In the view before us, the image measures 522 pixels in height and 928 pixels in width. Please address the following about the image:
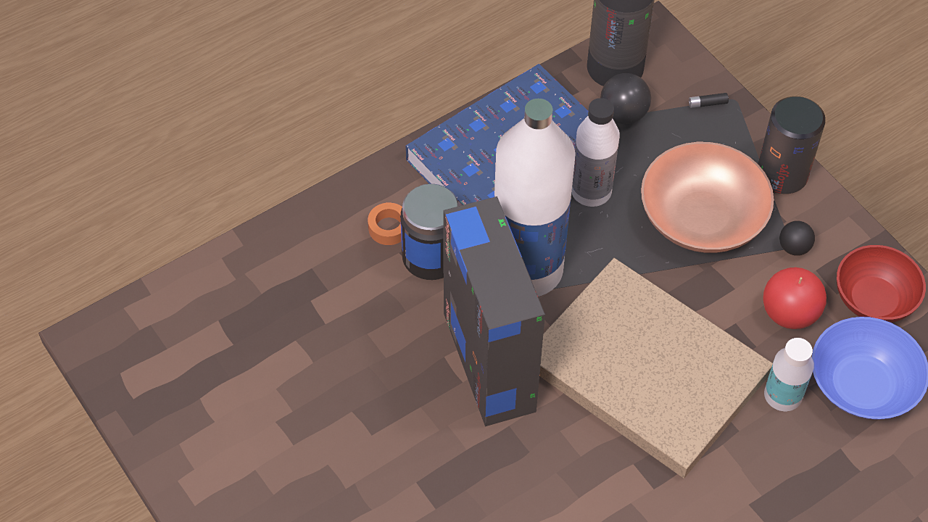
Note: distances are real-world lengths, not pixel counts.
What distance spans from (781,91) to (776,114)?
1336 millimetres

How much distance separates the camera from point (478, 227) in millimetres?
1827

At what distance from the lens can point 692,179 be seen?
2.125 m

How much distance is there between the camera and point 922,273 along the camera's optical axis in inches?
79.32

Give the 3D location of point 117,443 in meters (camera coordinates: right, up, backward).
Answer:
(-0.398, -0.209, -1.925)

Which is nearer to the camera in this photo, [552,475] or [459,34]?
[552,475]

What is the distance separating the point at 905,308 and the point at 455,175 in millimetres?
571

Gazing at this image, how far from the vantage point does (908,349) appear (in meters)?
1.969

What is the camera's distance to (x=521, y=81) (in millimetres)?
2180

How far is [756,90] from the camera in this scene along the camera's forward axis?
3341mm

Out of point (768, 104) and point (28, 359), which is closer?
point (28, 359)

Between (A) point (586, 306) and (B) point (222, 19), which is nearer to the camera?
(A) point (586, 306)

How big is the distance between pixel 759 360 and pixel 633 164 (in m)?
0.330

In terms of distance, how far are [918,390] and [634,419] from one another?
331 millimetres

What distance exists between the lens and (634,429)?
1.910m

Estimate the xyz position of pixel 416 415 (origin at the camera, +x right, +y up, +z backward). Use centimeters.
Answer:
(-5.5, -17.9, -194.8)

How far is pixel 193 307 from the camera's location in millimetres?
2026
